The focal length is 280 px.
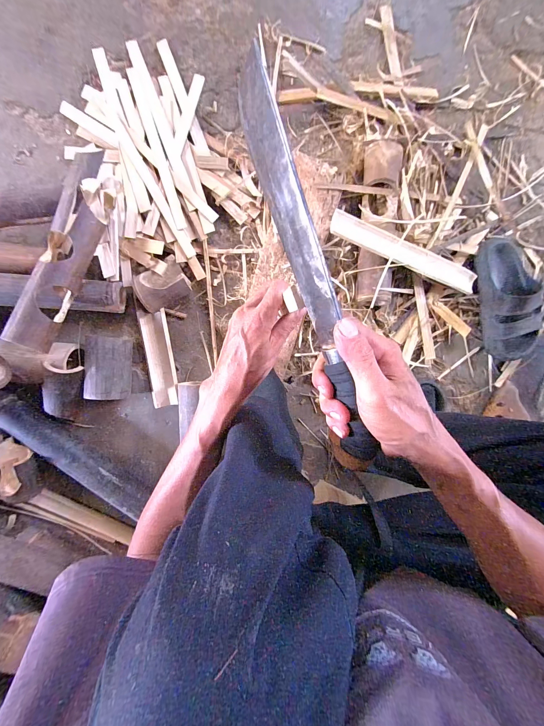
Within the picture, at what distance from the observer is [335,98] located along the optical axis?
0.562 m

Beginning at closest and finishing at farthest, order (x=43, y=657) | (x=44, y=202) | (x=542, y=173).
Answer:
(x=43, y=657), (x=44, y=202), (x=542, y=173)

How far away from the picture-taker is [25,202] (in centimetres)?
51.8

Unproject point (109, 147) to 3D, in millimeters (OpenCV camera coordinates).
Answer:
(-328, -434, 573)

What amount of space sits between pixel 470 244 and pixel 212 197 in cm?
54.4

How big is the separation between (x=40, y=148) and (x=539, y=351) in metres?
1.134

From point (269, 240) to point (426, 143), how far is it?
1.200 feet

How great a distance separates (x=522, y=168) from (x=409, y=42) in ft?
1.128

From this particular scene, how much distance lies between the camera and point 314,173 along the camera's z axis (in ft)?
1.815

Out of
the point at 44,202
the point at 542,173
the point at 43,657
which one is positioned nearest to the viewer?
the point at 43,657

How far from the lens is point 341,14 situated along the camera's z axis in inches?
22.66

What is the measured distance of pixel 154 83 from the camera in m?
0.575

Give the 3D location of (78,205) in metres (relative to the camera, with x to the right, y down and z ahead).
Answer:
(-0.345, -0.280, 0.505)

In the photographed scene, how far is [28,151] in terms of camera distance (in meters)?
0.599

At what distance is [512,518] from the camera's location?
23.0 centimetres

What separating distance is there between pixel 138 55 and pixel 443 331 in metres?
0.847

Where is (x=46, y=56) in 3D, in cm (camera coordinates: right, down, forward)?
(-45.1, -61.3, 56.7)

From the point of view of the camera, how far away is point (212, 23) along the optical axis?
0.579 meters

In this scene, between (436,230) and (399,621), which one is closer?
(399,621)

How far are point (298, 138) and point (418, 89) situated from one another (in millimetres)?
255

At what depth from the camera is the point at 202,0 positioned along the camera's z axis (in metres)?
0.575

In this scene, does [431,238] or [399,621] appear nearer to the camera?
[399,621]

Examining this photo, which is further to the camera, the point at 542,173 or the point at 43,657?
the point at 542,173
